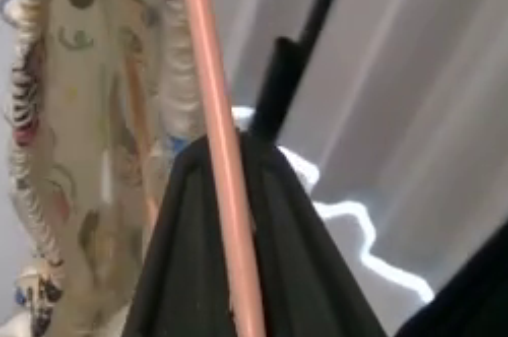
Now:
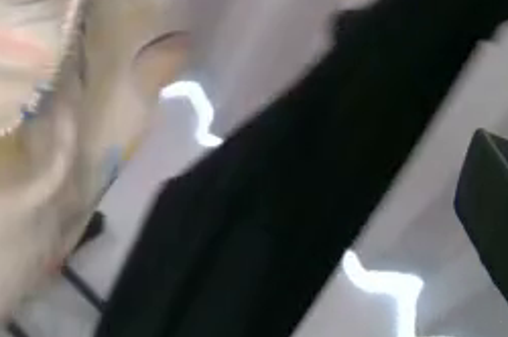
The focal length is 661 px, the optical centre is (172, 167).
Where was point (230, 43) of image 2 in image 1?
[420, 178]
